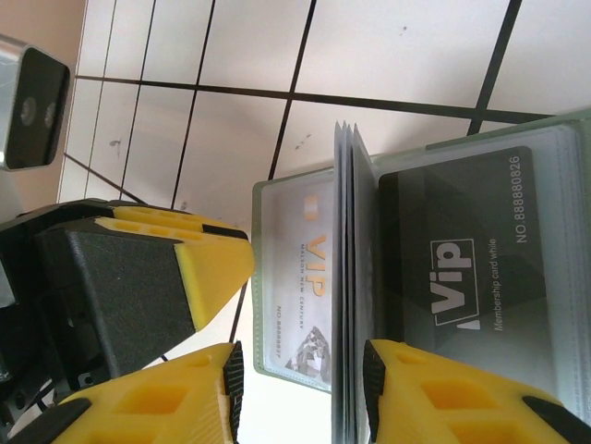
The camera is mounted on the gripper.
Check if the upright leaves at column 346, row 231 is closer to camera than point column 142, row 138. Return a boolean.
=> true
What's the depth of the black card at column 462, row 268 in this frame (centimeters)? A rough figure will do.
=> ~12cm
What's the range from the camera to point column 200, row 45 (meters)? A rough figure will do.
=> ~0.26m
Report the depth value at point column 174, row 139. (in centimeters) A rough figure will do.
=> ~28cm
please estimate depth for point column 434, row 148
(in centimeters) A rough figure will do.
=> ~14cm
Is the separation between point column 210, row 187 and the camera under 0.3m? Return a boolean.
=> true
